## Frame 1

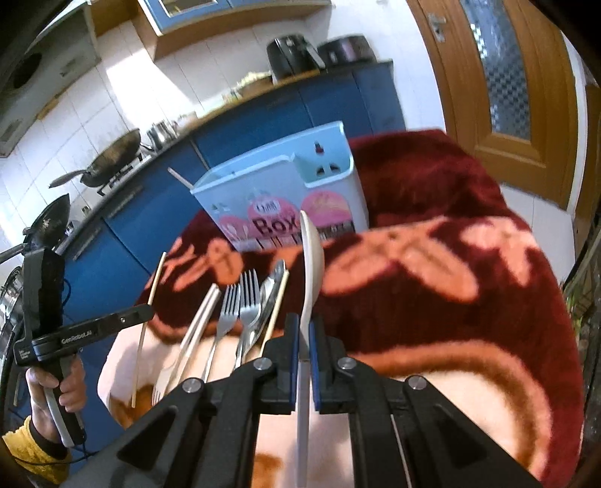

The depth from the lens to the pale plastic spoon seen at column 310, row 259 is 11.0cm.
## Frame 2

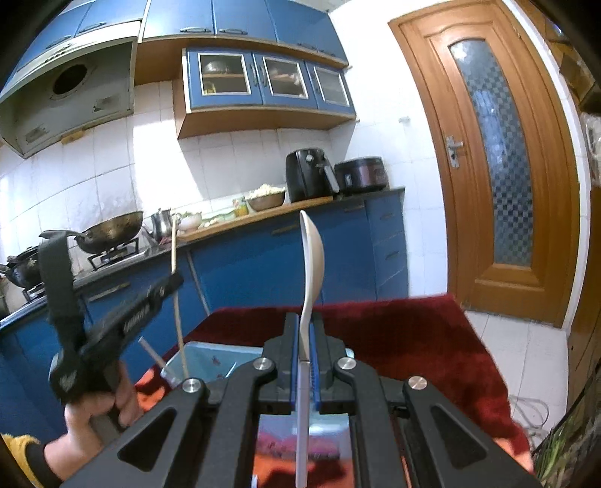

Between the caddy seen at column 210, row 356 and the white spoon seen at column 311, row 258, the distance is 20.1cm.
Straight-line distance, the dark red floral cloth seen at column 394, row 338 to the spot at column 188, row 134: 125.1cm.
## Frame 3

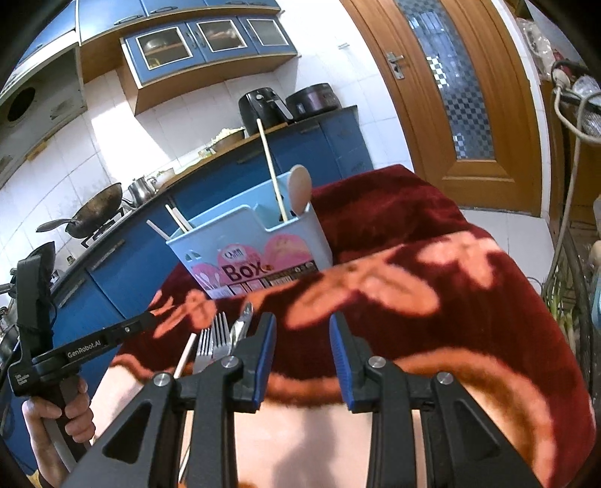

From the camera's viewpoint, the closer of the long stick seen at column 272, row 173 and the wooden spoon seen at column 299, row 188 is the wooden spoon.
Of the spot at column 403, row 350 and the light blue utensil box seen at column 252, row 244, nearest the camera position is the spot at column 403, row 350.
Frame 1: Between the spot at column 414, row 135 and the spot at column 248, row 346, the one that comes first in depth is the spot at column 248, row 346.
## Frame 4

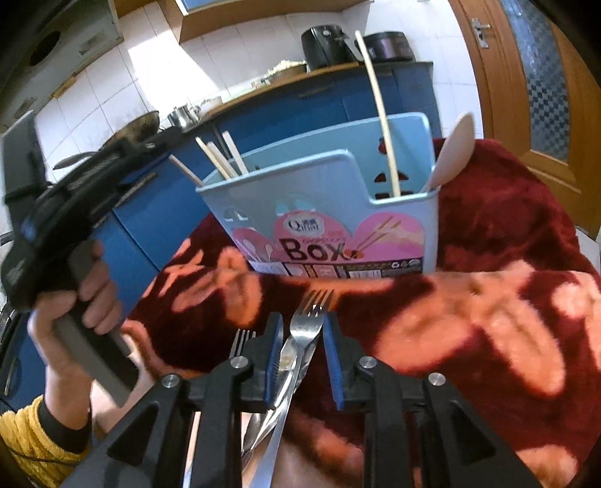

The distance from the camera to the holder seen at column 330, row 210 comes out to 14.5cm.
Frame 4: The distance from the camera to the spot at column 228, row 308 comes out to 21.0cm.
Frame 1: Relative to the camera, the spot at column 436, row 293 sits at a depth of 15.5cm.
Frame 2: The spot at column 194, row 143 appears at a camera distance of 103.5cm.
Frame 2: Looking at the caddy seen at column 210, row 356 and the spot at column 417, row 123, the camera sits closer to the caddy seen at column 210, row 356.
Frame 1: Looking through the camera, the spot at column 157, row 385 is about 18.7cm away.
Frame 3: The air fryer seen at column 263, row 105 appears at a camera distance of 102.5cm.
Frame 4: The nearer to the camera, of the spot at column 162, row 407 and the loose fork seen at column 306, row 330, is the spot at column 162, row 407.
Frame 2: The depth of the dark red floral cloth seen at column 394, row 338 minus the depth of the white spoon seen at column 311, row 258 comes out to 21.4cm.
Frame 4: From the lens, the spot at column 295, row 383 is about 13.0cm away.
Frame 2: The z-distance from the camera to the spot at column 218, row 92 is 78.2cm.
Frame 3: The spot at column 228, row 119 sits 121.9cm from the camera.
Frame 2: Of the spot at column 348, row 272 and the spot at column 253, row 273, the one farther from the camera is the spot at column 348, row 272.
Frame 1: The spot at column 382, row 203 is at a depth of 27.4cm.
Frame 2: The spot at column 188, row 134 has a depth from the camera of 97.0cm.
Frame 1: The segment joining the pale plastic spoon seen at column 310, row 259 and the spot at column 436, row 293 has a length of 11.3cm.
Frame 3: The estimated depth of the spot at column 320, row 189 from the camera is 52.1cm.
